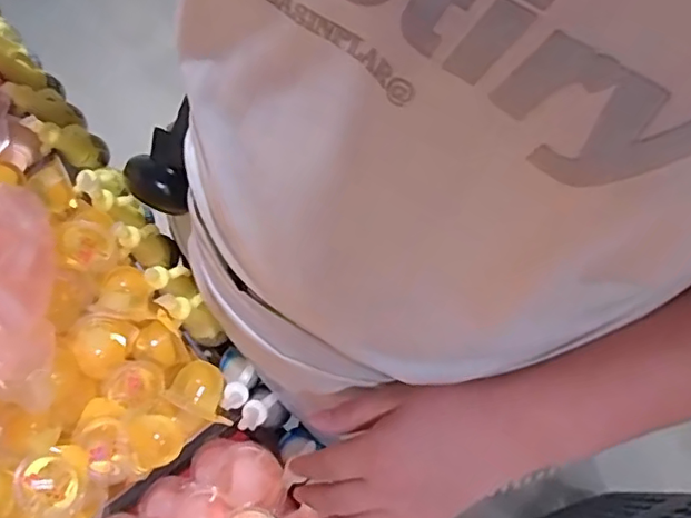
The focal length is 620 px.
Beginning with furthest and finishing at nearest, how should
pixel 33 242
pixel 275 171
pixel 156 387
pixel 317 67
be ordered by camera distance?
1. pixel 156 387
2. pixel 33 242
3. pixel 275 171
4. pixel 317 67

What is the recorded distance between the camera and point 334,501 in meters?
0.427

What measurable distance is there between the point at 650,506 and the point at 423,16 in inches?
47.34

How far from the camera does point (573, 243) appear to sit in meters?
0.253

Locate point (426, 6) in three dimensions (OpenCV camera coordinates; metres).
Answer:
(0.026, -0.085, 0.214)

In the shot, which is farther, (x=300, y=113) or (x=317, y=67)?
(x=300, y=113)

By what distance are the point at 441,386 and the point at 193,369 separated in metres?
0.222

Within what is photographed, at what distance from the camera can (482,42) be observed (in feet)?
0.681

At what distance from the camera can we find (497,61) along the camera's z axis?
209 millimetres

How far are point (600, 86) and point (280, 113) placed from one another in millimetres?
151

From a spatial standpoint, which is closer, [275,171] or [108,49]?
[275,171]

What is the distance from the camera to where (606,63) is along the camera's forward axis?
0.627 feet

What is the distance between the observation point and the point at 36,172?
0.560 m

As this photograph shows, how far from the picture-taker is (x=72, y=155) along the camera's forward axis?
0.598 meters

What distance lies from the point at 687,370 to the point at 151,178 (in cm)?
37.9

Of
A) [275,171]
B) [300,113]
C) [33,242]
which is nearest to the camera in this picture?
[300,113]

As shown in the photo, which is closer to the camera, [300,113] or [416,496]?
[300,113]

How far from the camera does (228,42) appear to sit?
0.968ft

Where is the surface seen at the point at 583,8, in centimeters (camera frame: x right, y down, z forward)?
(6.5, -7.0, 18.6)

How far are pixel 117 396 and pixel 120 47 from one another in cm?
145.5

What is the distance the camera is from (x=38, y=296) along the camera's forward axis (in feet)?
1.396

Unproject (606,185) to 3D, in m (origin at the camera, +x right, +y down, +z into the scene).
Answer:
(0.082, -0.024, 0.216)

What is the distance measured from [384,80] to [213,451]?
431 millimetres
